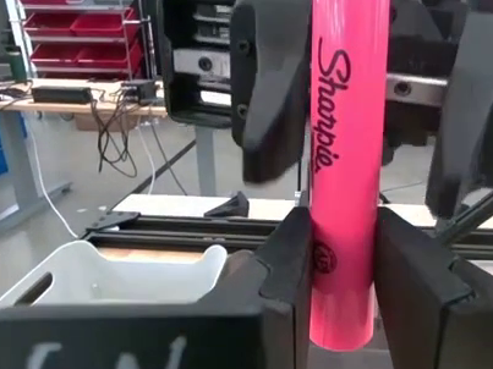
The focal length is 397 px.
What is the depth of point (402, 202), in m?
2.66
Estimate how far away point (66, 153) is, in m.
3.44
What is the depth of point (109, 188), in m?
2.79
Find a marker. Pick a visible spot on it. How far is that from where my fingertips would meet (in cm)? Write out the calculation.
Where the fingertips would meet: at (344, 229), depth ≈ 11.0 cm
Marker: at (344, 144), depth ≈ 8.9 cm
Forward = object depth − fingertip depth = 8.9 − 11.0 = -2.1 cm
Right of the fingertips ≈ -0.2 cm
Down from the fingertips ≈ -2.2 cm
Distance = √(forward² + right² + down²) = √((-2.1)² + (-0.2)² + (-2.2)²) = 3.0 cm
